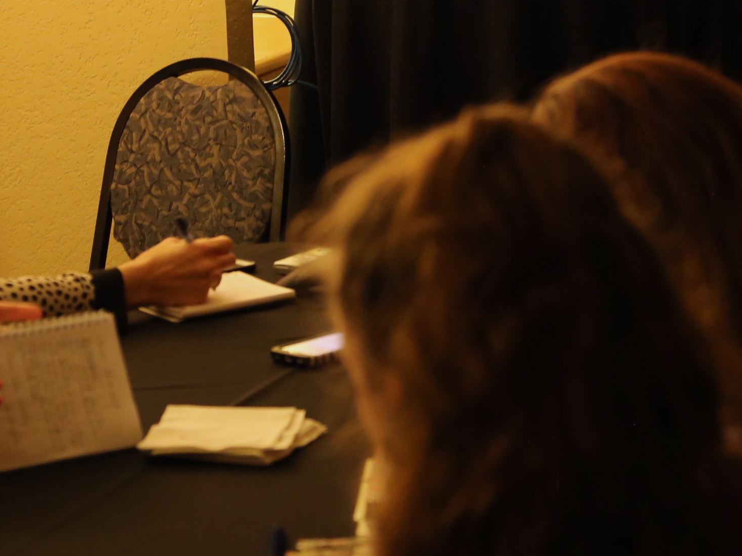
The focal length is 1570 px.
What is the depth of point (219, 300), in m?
2.451
